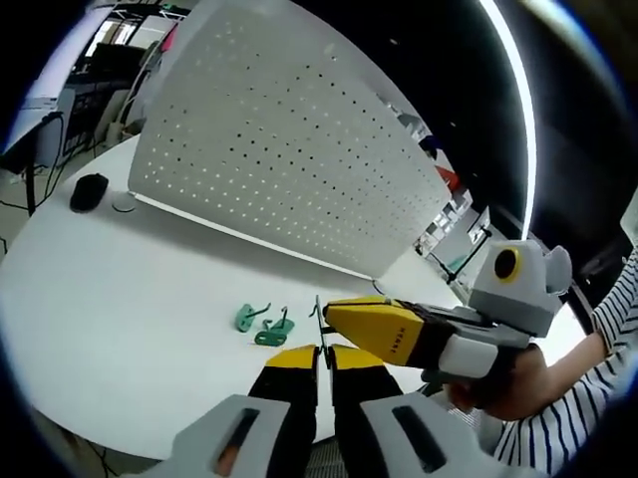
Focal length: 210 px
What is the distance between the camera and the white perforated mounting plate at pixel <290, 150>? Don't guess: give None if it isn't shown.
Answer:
The depth is 331 millimetres.
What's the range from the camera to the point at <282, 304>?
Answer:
Somewhere near 338 millimetres.
